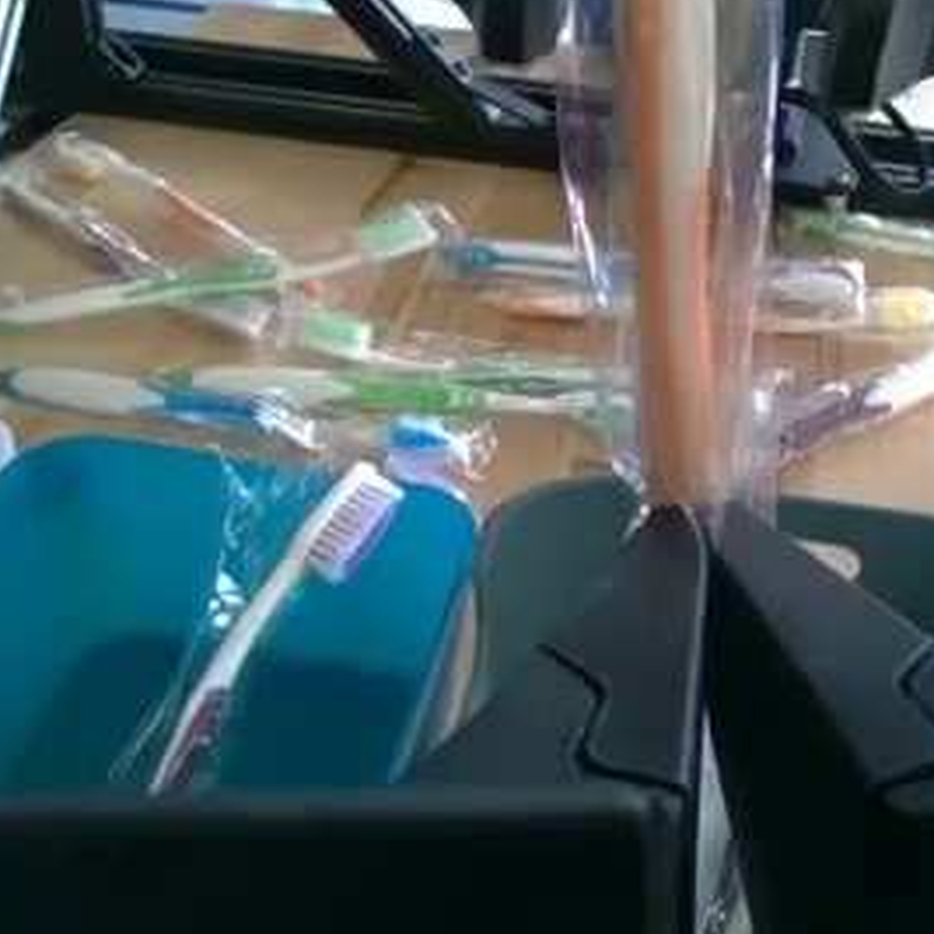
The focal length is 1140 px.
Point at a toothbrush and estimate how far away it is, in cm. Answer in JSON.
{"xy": [348, 522], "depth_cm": 28.4}
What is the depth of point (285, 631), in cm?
33.4
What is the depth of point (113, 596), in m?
0.329
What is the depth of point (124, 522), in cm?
31.8
